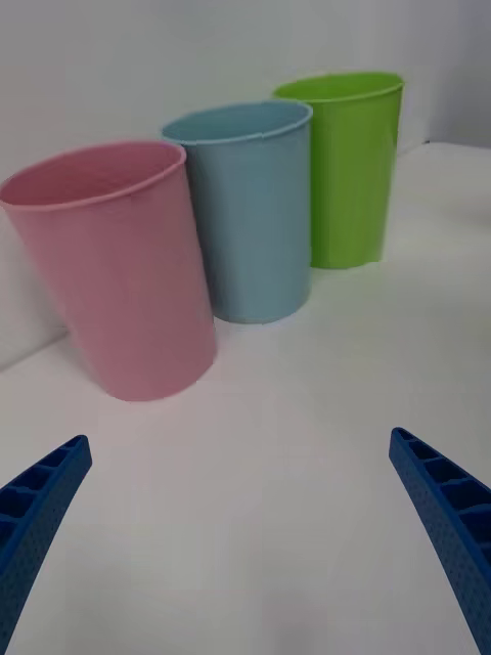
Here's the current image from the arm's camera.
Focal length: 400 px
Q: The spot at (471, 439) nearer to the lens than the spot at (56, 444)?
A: yes
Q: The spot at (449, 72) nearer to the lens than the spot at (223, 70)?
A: no
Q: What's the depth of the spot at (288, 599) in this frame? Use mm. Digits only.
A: 260
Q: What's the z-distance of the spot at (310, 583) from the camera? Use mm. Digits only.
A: 266
